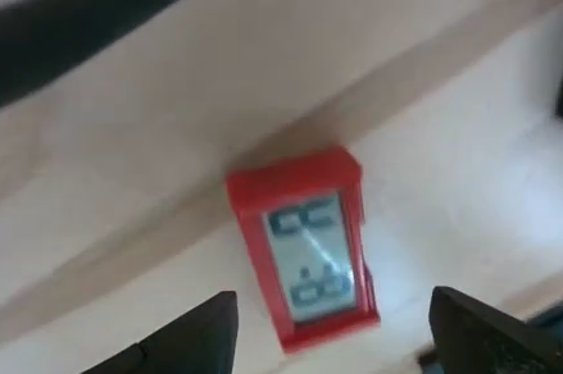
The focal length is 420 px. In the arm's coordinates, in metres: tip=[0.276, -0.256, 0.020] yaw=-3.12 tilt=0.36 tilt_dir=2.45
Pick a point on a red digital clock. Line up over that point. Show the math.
Red digital clock: pixel (296, 196)
Going straight down, the gripper lands at: (316, 259)
Gap right in the picture ≈ -0.007 m
Gap up in the picture ≈ 0.023 m
Picture right, in the arm's axes = (cos(yaw), sin(yaw)) = (cos(-3.12), sin(-3.12)) = (-1.000, -0.022)
Picture up, in the arm's axes = (-sin(yaw), cos(yaw)) = (0.022, -1.000)
Move = gap right × picture right + gap up × picture up = -0.007 × (-1.000, -0.022) + 0.023 × (0.022, -1.000) = (0.008, -0.023) m
New position = tip + move = (0.276, -0.256) + (0.008, -0.023) = (0.284, -0.279) m
Length of the move = √(0.008² + (-0.023)²) = 0.024 m
Already lined up (within 0.02 m)? 0.024 ≥ 0.02, so no
